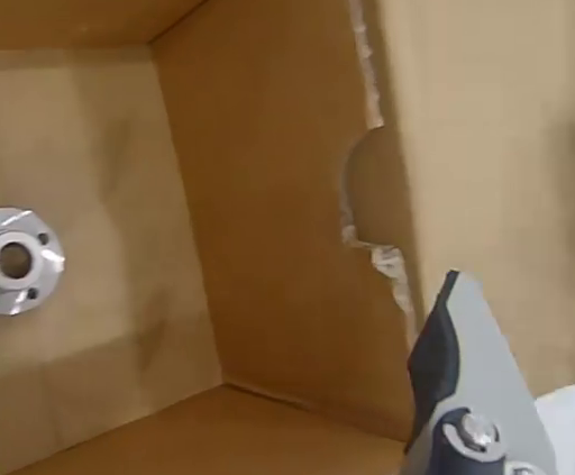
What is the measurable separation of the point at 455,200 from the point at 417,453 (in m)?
0.154

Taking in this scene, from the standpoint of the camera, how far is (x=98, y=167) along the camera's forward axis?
285 mm

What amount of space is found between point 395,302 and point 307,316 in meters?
0.052

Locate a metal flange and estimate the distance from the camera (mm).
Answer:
[16, 256], 236 mm

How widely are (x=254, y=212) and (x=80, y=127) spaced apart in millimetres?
106

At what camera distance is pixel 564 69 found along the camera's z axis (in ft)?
0.853

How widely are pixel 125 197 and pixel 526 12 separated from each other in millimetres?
209

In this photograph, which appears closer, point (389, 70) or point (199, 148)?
point (389, 70)

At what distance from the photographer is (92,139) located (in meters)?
0.284

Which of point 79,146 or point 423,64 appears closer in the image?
point 423,64

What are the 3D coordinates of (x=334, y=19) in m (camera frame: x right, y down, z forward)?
(0.018, -0.087, 0.223)

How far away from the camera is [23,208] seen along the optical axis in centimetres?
25.4

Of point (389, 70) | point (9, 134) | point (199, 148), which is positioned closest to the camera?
point (389, 70)

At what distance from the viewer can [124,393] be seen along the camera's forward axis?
0.948 ft

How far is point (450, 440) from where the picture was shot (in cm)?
8.6

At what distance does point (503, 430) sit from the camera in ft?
0.310

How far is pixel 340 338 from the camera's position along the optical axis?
25.9 cm

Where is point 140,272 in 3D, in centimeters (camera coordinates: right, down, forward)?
(-8.3, 2.0, 30.0)
